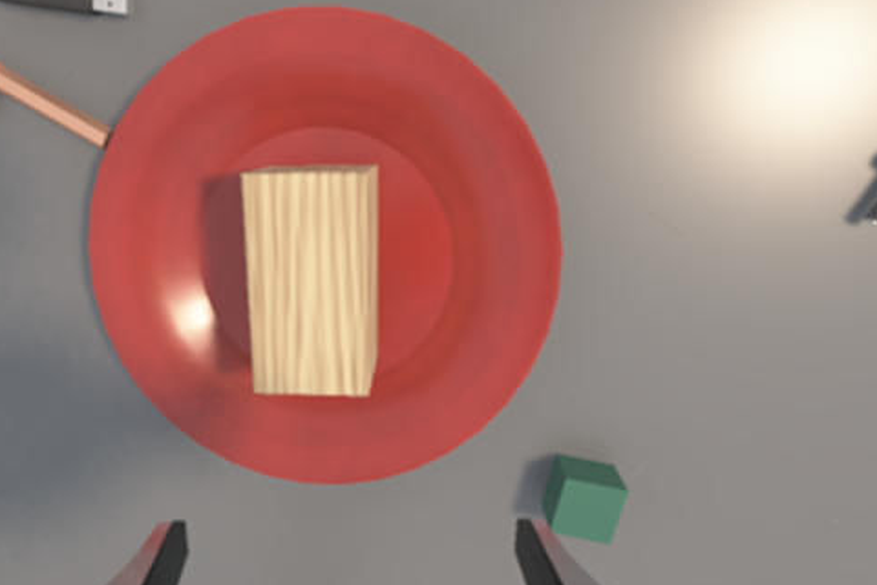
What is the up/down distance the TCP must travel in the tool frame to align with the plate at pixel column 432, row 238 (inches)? up 0.8 inches
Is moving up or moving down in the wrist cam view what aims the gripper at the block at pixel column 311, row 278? up
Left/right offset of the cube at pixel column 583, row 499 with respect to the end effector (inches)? right 3.6 inches
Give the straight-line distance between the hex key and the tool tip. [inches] 9.0 inches
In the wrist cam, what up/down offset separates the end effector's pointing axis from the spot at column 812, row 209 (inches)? up 1.3 inches
